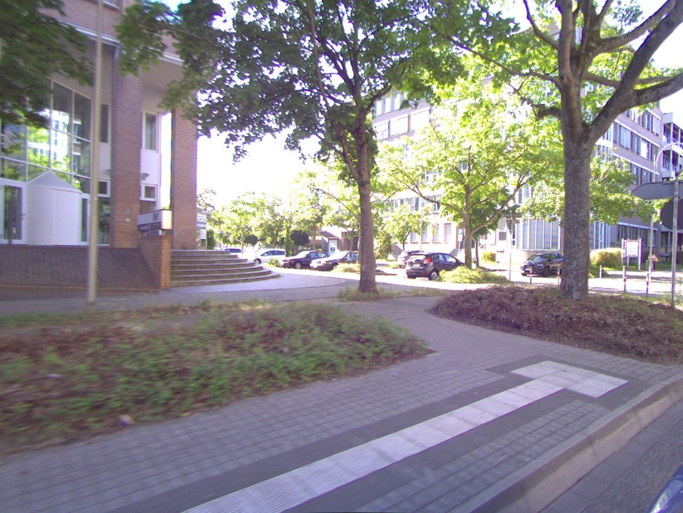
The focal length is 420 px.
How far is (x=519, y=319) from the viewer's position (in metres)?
6.95

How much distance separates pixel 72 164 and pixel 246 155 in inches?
440

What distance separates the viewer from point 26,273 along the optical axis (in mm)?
11068

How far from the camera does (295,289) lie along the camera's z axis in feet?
40.1

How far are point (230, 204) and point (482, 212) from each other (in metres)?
21.7

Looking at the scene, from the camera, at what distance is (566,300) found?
7.32m

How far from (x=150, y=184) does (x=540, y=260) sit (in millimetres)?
24527

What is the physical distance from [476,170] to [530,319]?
1636 cm

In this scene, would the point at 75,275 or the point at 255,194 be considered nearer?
the point at 75,275

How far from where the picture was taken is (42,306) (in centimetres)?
807

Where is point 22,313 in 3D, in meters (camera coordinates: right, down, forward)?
(-5.11, 0.87, 7.03)

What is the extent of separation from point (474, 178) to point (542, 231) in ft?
87.3

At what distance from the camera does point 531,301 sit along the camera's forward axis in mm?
7706

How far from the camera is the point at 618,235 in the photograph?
44919 mm

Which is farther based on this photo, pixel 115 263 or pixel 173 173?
pixel 173 173

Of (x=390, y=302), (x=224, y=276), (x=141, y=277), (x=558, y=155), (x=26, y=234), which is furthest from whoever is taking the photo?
(x=558, y=155)

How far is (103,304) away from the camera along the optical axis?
8.59 metres

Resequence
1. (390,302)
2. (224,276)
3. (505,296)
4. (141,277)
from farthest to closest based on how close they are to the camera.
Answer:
(224,276) > (141,277) > (390,302) > (505,296)

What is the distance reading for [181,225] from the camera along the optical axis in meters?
18.7

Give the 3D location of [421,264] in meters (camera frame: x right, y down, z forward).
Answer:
(3.94, 0.40, 20.59)

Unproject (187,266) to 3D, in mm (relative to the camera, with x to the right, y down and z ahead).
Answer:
(-4923, 290, 13823)

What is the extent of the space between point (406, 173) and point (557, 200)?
51.0ft

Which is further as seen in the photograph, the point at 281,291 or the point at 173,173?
the point at 173,173
